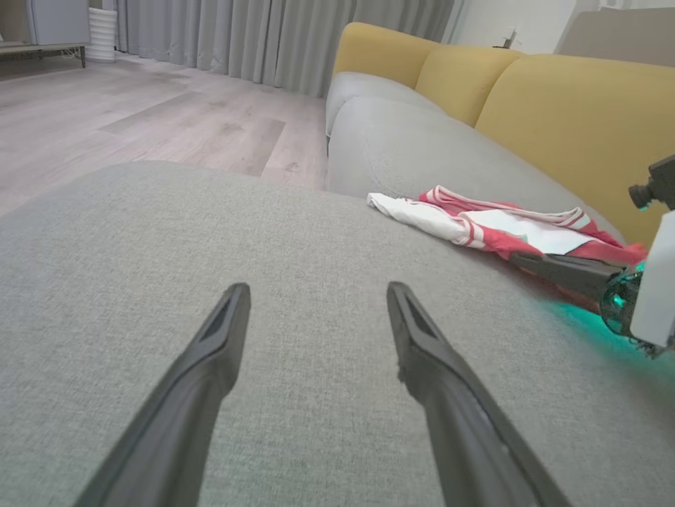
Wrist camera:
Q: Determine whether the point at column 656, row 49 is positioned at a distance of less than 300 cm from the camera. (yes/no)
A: Yes
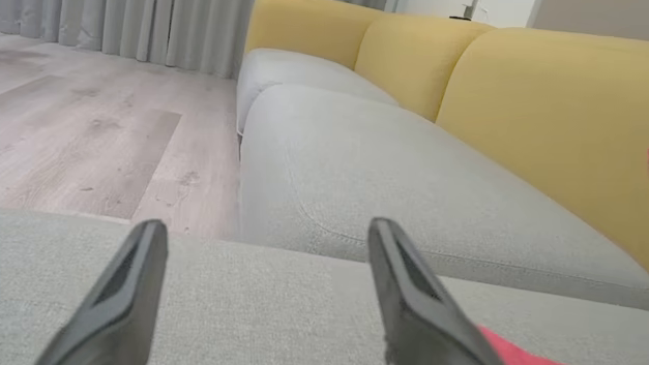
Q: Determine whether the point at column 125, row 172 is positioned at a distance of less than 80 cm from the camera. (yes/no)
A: No
